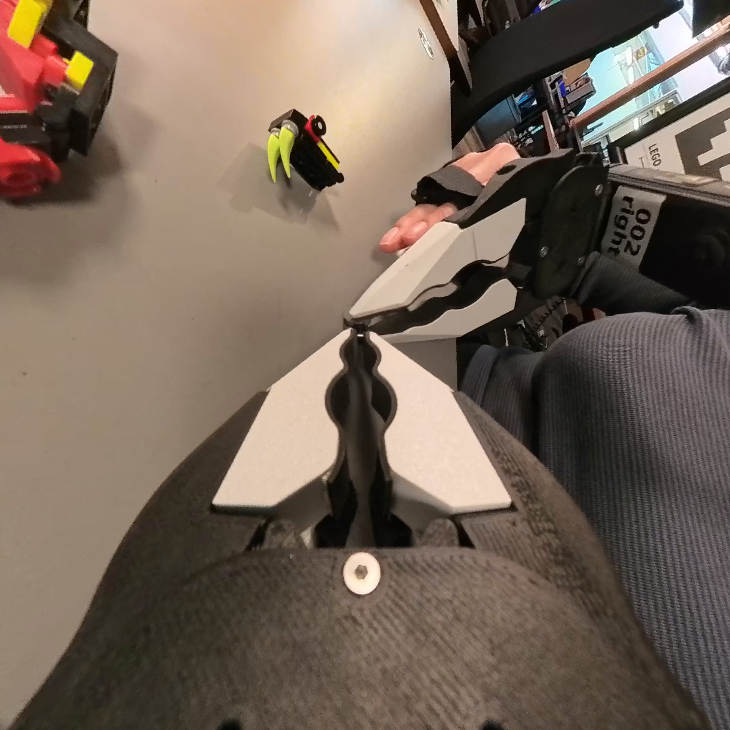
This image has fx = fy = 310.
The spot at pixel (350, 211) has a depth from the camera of 19 cm.
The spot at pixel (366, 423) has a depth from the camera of 16 cm.
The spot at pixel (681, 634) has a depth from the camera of 15 cm.
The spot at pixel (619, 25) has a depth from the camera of 72 cm.
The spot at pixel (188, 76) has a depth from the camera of 12 cm.
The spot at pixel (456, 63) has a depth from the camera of 73 cm.
